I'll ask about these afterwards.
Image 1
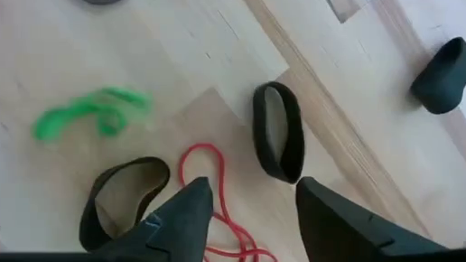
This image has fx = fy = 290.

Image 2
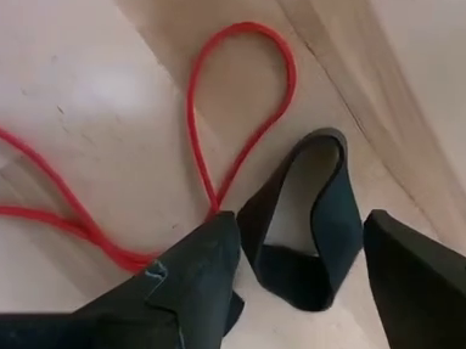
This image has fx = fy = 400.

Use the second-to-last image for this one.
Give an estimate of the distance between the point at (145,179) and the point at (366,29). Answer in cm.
16 centimetres

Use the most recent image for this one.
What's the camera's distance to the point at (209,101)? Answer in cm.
11 centimetres

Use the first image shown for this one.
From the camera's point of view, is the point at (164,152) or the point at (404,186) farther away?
the point at (404,186)

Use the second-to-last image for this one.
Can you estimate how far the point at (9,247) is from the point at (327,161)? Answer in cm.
18 centimetres

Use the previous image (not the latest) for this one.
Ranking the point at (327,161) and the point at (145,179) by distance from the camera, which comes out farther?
the point at (327,161)

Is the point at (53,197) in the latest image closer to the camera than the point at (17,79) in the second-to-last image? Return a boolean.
true

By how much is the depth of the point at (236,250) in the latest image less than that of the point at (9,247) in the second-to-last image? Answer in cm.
4 centimetres

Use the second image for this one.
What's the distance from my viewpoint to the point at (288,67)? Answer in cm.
11 centimetres

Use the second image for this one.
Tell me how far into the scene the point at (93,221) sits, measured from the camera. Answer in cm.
12 centimetres

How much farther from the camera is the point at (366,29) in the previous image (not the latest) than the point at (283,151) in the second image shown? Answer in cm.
7 centimetres

